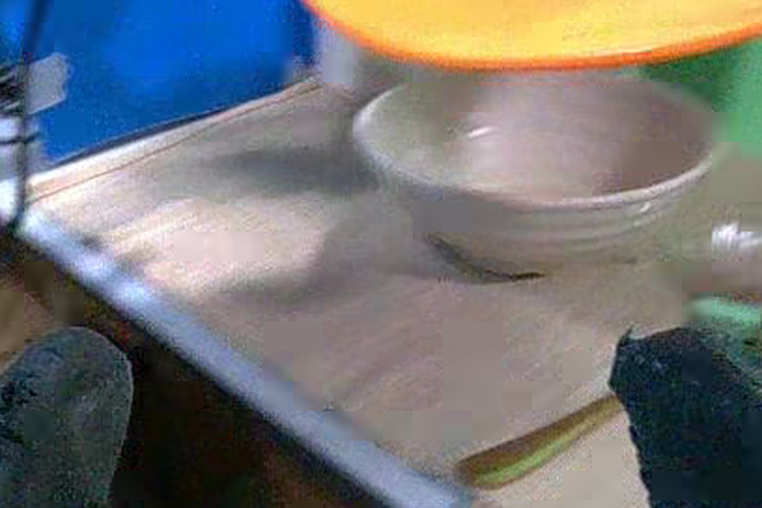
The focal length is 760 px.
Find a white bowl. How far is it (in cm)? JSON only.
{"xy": [533, 170], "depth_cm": 41.1}
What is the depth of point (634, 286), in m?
0.34
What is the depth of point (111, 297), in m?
0.37
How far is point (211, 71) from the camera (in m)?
0.55
